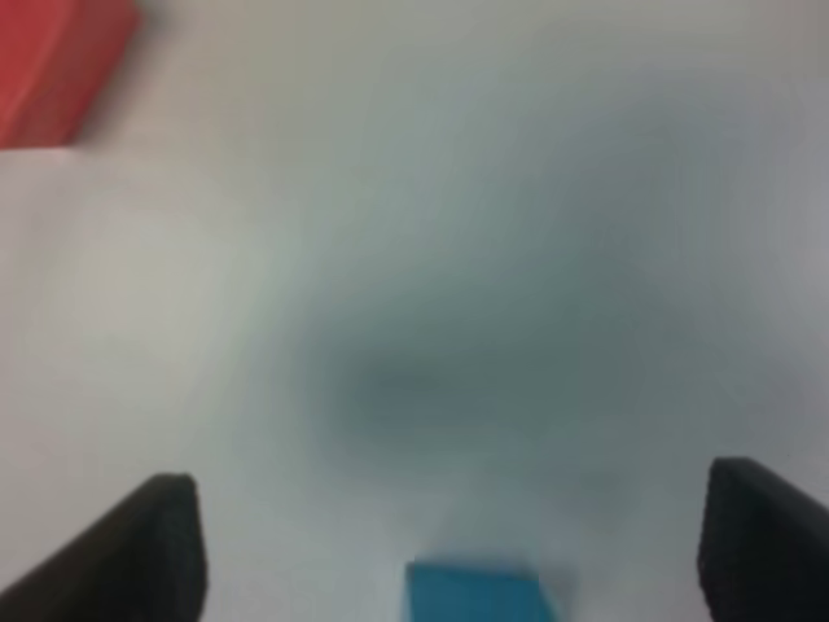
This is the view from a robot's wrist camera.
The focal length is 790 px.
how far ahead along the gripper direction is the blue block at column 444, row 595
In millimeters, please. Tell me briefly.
74 mm along the approach axis.
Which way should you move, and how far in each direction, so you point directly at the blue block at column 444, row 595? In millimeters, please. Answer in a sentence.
It needs 7 mm right and 84 mm down.
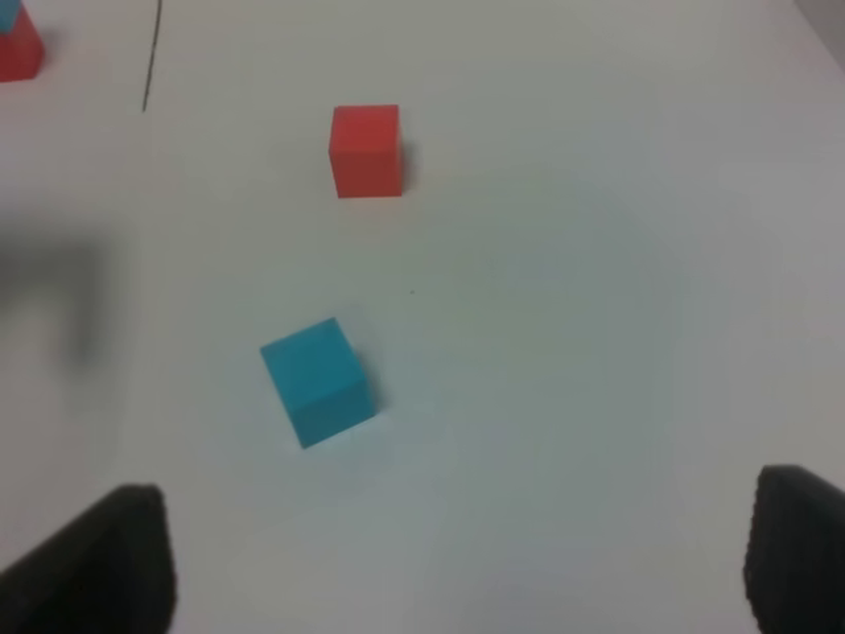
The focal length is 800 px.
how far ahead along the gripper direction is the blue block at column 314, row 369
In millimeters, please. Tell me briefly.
244 mm along the approach axis.
